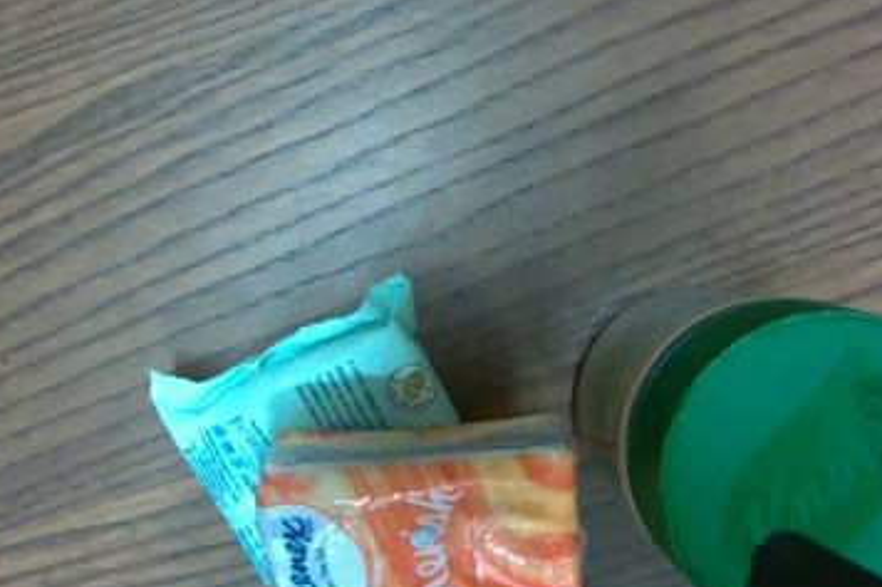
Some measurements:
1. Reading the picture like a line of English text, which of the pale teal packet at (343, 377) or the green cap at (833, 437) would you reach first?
the pale teal packet
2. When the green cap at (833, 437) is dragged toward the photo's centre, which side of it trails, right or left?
right
